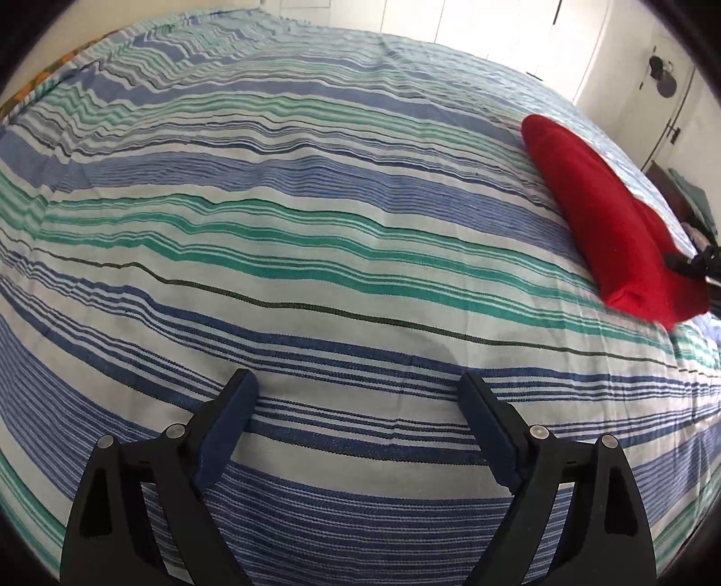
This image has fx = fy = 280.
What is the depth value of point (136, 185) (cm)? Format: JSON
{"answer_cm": 17.0}
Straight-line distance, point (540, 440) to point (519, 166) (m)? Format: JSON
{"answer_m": 0.298}
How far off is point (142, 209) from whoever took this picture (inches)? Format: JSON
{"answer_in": 6.1}
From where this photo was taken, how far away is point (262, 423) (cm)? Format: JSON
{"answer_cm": 10.2}
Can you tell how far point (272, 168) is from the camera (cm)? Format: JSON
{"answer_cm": 19.6}
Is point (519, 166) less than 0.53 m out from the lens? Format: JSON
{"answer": true}
